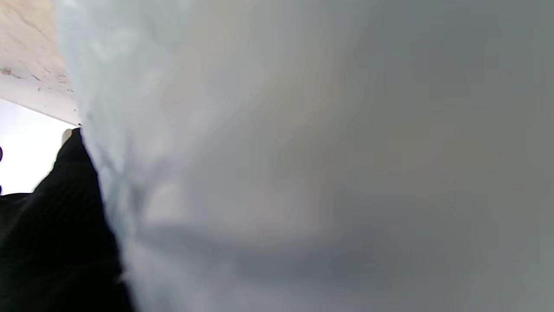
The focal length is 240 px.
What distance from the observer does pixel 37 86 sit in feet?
1.094

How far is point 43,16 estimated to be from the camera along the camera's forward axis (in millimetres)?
141

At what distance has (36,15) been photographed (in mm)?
142
